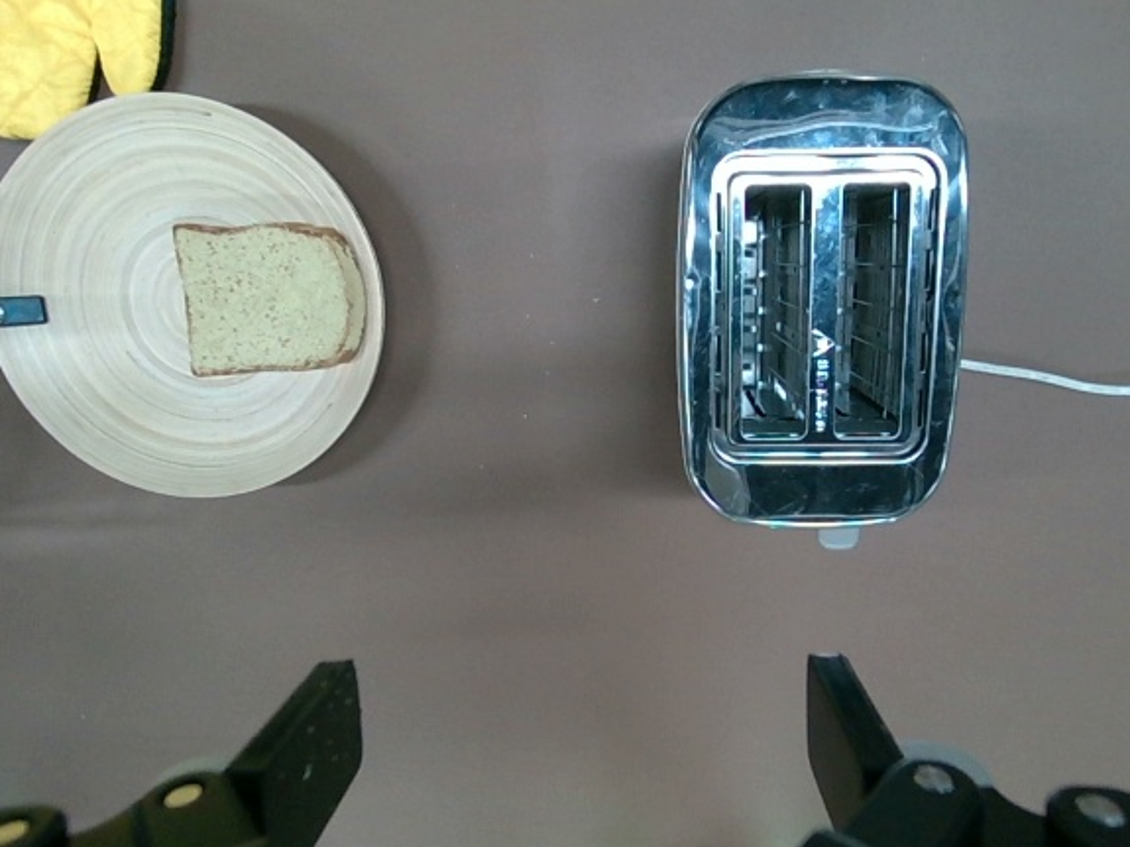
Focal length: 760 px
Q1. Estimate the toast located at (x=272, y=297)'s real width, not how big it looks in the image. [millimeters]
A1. Maybe 138 millimeters.

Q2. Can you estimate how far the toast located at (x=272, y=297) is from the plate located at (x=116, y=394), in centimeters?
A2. I get 16.3 centimeters.

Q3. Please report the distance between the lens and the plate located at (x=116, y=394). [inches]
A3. Maybe 23.9 inches.

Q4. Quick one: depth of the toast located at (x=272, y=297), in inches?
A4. That's 22.6 inches.

